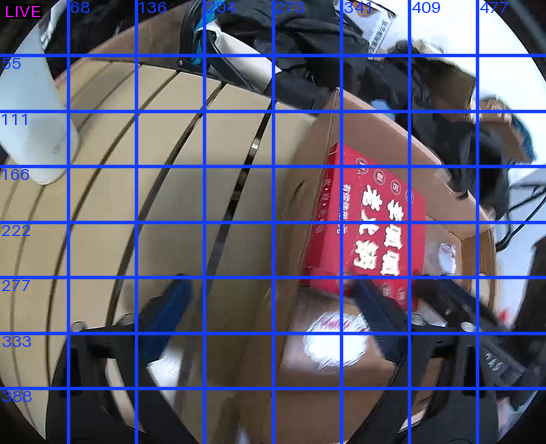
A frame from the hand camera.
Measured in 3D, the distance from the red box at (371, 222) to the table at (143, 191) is 15.8cm.
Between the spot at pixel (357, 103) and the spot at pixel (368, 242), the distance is 9.7cm.
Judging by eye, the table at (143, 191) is 12.7cm from the camera.
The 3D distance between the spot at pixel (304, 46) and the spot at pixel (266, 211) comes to 26.0cm.
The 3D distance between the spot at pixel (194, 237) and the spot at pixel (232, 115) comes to 11.3cm.
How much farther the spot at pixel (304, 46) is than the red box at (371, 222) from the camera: 9.9cm.
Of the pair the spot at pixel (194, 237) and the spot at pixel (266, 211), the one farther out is the spot at pixel (266, 211).
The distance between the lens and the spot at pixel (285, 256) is 11.0cm.
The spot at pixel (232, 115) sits 17.1cm from the camera.
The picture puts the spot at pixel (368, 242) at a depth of 12.3cm.
